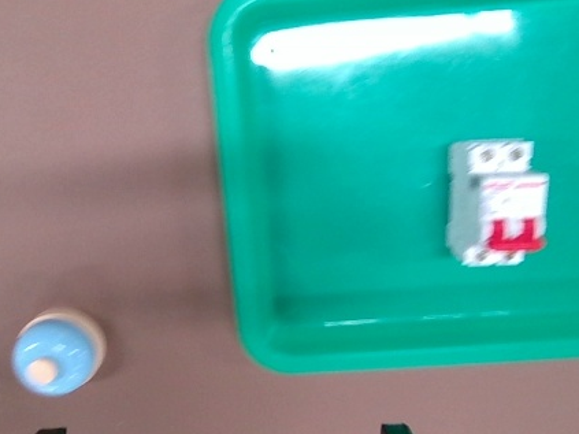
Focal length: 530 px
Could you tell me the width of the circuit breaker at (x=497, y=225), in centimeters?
about 6.1 cm
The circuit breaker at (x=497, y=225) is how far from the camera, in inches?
about 12.2 in
